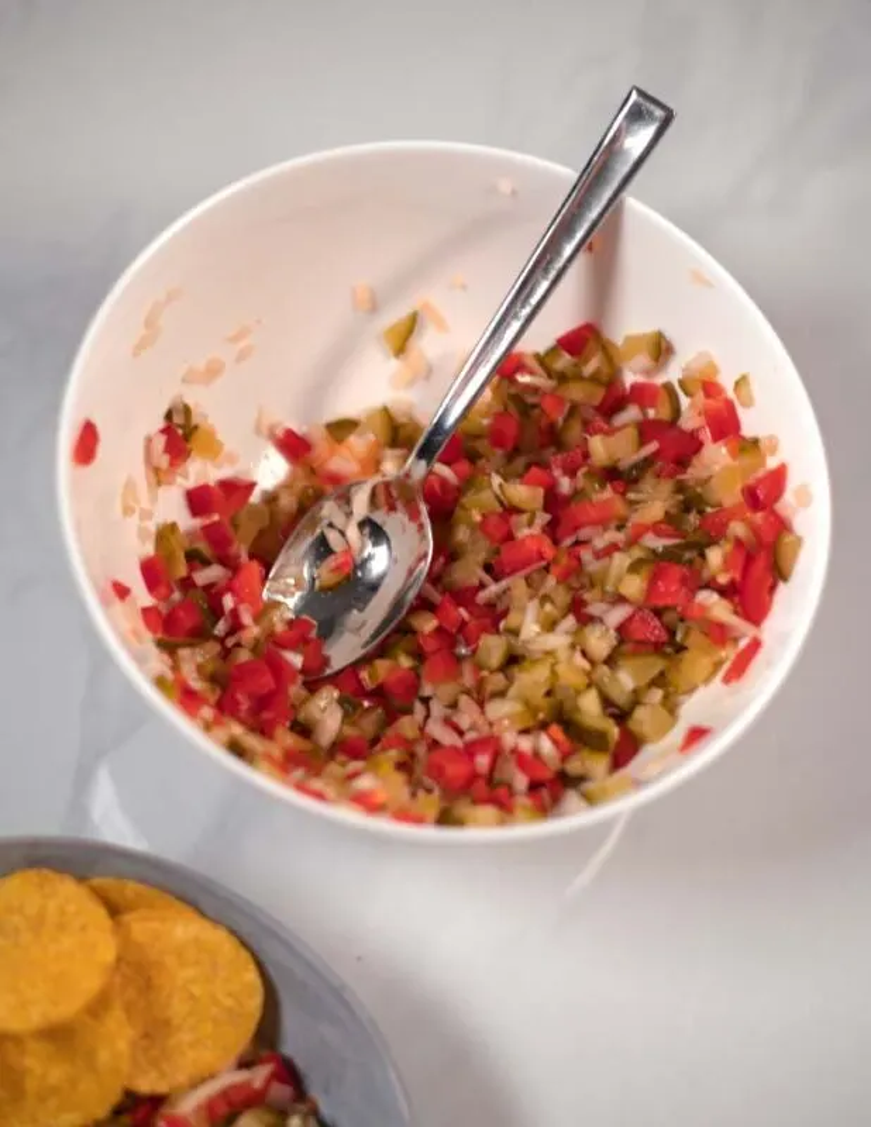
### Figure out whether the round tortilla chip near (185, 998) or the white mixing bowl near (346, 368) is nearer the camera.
the round tortilla chip

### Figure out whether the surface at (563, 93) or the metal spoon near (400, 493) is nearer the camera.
the metal spoon near (400, 493)

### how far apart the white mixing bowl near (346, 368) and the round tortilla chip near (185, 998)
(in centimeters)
roughly 21.7 cm

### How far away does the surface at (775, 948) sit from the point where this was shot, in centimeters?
roughly 57.9 cm

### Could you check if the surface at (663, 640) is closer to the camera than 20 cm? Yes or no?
no

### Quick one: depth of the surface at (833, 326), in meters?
roughly 0.655 m

